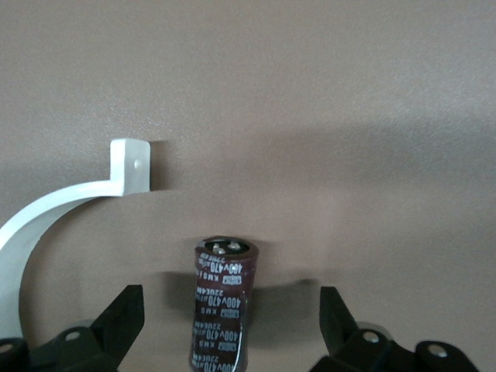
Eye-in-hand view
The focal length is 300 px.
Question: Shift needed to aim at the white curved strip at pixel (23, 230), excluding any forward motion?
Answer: Go 3.8 inches left and 1.8 inches up.

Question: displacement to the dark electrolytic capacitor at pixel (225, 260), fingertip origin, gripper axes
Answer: 0.0 inches left, 1.4 inches up and 1.3 inches back, relative to the hand.

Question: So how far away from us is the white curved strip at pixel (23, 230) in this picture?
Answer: 5.5 inches.

